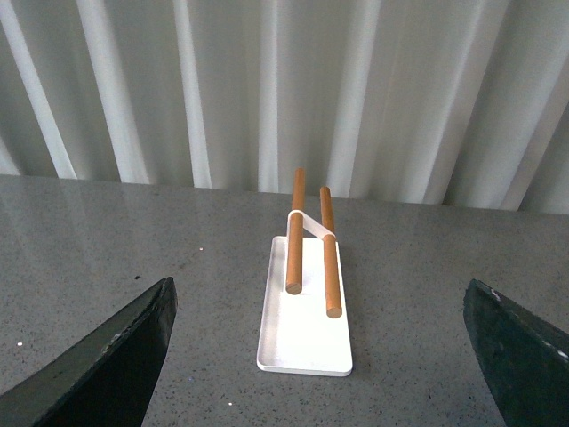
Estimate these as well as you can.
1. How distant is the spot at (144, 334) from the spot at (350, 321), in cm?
40.3 cm
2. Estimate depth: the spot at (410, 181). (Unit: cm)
72.8 cm
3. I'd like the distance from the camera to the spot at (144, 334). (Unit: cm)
8.1 cm
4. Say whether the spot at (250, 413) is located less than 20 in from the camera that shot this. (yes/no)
Yes
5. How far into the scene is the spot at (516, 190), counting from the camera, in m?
0.711 m
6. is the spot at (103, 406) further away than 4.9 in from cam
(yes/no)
No
